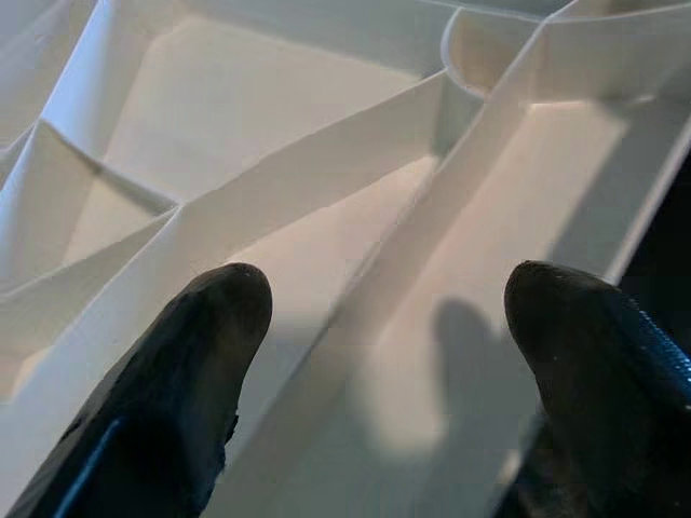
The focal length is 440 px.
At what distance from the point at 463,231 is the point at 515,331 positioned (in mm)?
45

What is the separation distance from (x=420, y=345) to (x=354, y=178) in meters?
0.07

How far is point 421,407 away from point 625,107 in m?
0.12

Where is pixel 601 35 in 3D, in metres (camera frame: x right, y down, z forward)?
(0.078, -0.069, 0.136)

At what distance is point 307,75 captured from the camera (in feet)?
0.61

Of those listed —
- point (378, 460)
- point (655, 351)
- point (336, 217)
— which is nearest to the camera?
point (655, 351)

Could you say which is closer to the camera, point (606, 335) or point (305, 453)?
point (606, 335)

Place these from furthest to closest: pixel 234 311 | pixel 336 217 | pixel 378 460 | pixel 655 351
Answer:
pixel 336 217, pixel 378 460, pixel 234 311, pixel 655 351

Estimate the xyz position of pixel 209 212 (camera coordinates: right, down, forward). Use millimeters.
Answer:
(-48, -15, 152)

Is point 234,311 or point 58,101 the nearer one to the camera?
point 234,311

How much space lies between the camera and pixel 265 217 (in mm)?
155

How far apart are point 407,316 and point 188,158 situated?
0.11 meters

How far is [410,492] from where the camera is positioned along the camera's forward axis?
107mm

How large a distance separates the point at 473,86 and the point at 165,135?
0.425 feet

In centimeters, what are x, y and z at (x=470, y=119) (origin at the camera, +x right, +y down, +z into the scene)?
(4.0, -4.6, 14.8)

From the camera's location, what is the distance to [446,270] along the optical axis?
13.4 centimetres

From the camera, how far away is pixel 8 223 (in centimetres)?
17.9

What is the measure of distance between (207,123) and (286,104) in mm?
37

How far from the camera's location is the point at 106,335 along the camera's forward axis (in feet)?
0.45

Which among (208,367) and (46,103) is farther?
(46,103)

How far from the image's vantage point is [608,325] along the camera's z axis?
0.07m

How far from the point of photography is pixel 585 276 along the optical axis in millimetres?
80

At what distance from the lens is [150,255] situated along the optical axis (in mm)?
145
